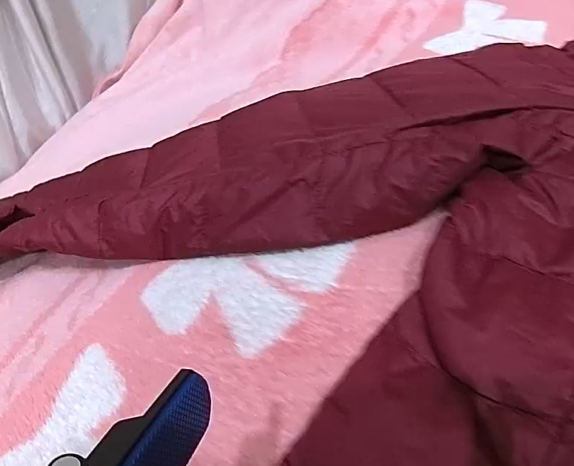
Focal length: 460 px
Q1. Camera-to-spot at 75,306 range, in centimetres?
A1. 25.4

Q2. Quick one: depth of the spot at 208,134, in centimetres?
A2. 33.4

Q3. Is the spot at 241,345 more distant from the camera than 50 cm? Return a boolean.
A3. False

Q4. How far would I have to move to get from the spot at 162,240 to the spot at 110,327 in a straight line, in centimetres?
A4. 5.5

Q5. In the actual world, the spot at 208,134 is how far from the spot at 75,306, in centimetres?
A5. 15.7

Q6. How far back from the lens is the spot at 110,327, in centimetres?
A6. 23.2

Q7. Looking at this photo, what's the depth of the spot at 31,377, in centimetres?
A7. 22.4

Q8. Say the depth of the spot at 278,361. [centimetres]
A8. 18.9

